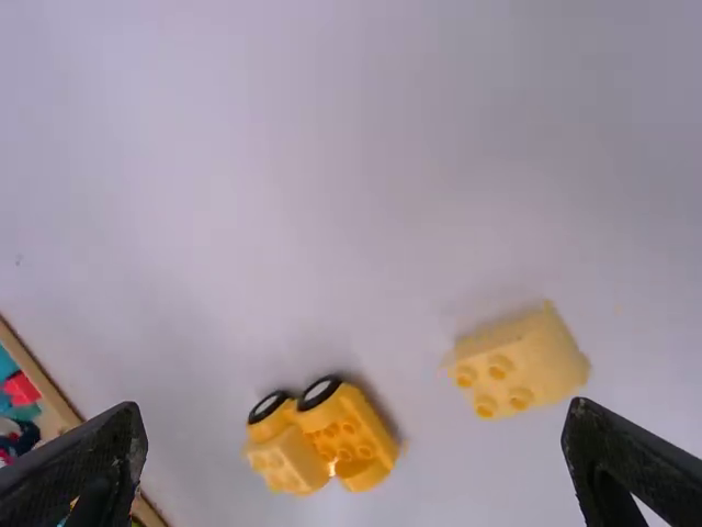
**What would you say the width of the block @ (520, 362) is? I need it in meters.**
0.036 m

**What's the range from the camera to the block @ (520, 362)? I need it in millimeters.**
167 mm

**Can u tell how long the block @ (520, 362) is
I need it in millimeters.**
50 mm

